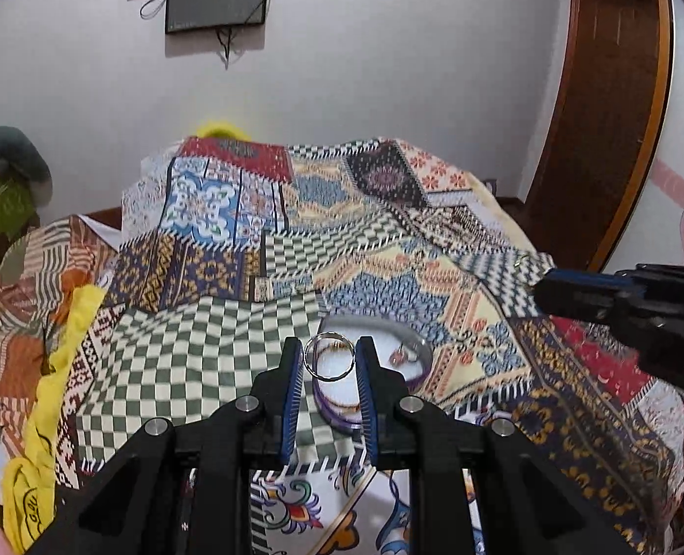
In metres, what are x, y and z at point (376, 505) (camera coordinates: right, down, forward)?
(0.026, 0.161, 0.169)

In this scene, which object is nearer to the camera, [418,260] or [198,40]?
[418,260]

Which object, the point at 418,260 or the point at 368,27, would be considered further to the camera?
the point at 368,27

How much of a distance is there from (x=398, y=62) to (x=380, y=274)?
1304 mm

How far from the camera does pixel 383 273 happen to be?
0.352 m

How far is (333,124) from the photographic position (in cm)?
128.4

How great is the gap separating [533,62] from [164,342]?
7.372 ft

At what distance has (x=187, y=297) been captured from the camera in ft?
1.058

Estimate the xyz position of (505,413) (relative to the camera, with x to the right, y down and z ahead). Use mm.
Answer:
(128, 106, 193)

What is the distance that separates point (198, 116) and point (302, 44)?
53.7 cm

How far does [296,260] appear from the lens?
1.385 ft

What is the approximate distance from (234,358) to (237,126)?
1203mm

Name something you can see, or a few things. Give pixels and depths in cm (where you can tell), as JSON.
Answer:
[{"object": "round clear dish", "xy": [416, 347]}, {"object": "silver ring", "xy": [330, 356]}, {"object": "patchwork bedspread", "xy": [379, 230], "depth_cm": 42.6}]

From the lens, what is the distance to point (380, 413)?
8.2 cm

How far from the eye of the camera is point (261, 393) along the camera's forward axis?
91 mm

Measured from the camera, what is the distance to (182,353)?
237mm

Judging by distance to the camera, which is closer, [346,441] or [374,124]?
[346,441]

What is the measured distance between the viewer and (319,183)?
2.077ft
